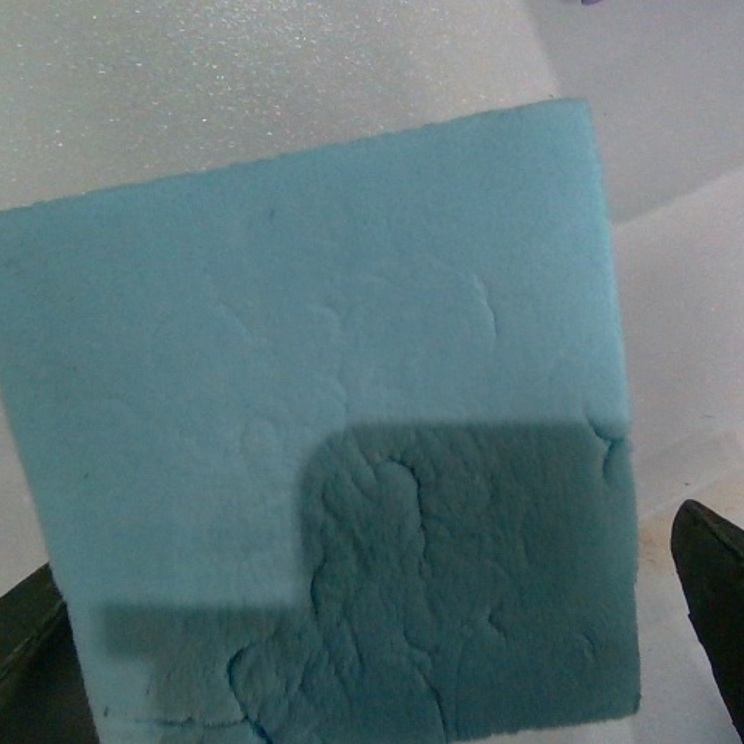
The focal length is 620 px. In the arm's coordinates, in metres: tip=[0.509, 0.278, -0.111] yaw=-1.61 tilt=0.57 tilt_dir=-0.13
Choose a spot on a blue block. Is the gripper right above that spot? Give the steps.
Blue block: pixel (315, 391)
Spot straight below the gripper: (414, 517)
Offset right in the picture ~ -0.017 m
Offset up in the picture ~ 0.019 m
Picture right, in the arm's axes = (cos(yaw), sin(yaw)) = (cos(-1.61), sin(-1.61)) = (-0.039, -0.999)
Picture up, in the arm's axes = (-sin(yaw), cos(yaw)) = (0.999, -0.039)
Move = offset right * picture right + offset up * picture up = -0.017 * (-0.039, -0.999) + 0.019 * (0.999, -0.039) = (0.020, 0.016) m
New position = tip + move = (0.509, 0.278) + (0.020, 0.016) = (0.529, 0.294) m
Distance to move = sqrt(0.020**2 + 0.016**2) = 0.026 m
Lined up (within 0.02 m)? 0.026 >= 0.02, so no
